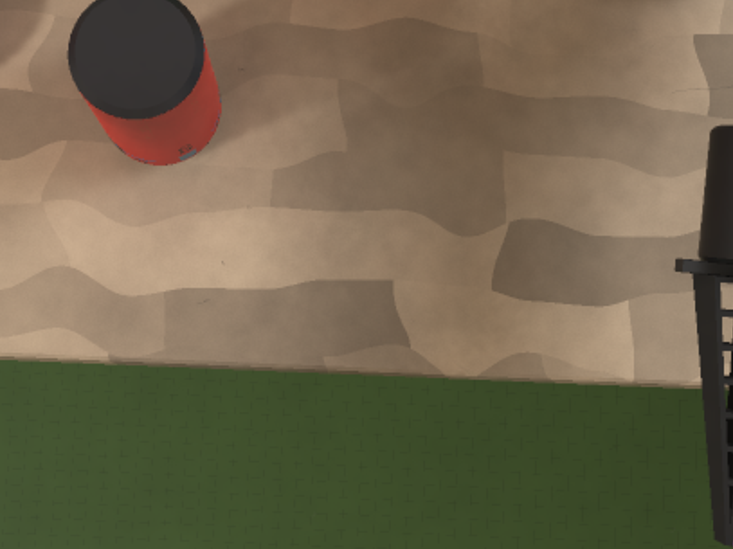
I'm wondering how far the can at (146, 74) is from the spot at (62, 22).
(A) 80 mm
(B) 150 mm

B

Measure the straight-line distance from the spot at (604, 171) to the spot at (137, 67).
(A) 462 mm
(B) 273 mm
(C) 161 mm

B

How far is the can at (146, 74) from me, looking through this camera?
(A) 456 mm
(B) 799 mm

B

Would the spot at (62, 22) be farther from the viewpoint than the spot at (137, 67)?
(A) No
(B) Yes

B

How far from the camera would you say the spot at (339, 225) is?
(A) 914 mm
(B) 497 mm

A

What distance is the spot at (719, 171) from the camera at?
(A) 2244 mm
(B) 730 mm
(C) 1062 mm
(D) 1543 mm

B

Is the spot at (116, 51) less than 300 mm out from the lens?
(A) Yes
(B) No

B

